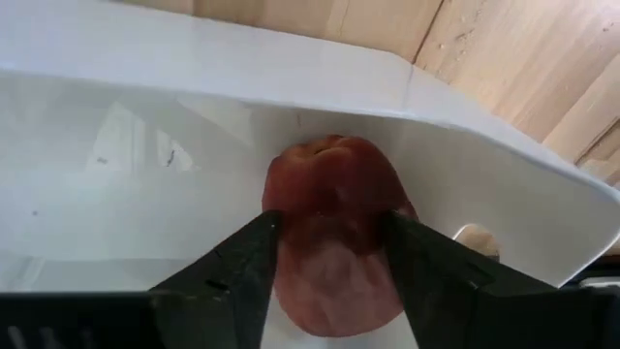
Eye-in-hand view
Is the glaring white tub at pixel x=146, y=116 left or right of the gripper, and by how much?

6.7 cm left

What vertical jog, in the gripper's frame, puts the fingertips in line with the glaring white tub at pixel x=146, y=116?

3.6 cm up

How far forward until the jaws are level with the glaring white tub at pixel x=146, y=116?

Approx. 1.4 cm

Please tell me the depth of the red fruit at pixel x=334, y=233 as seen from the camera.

Approx. 10.2 cm

